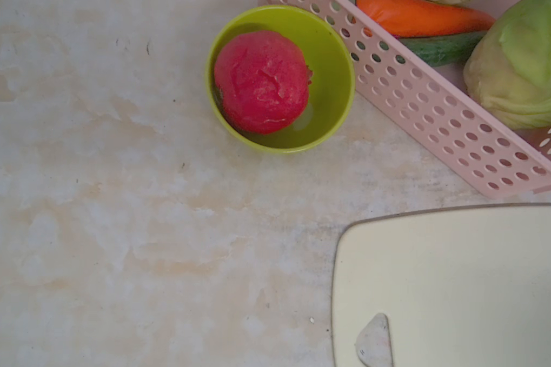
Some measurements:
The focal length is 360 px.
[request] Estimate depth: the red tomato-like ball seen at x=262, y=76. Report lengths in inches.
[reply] About 9.7 in from the camera.
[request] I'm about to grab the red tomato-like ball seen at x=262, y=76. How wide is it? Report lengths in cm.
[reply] 6.4 cm
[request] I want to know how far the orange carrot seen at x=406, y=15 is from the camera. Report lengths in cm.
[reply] The depth is 30.2 cm.
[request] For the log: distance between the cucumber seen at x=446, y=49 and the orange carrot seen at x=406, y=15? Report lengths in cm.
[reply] 4.4 cm or so.
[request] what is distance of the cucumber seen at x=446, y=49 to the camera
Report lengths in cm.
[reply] The camera is 30.8 cm from the cucumber seen at x=446, y=49.
